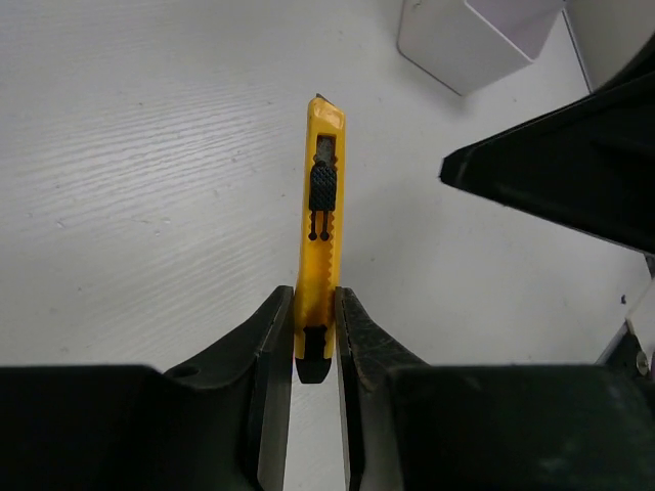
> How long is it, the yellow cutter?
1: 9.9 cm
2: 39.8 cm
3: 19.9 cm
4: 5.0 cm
1
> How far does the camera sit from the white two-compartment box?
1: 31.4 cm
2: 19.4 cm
1
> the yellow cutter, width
1.4 cm
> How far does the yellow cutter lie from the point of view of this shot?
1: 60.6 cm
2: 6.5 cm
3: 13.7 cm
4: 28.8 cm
3
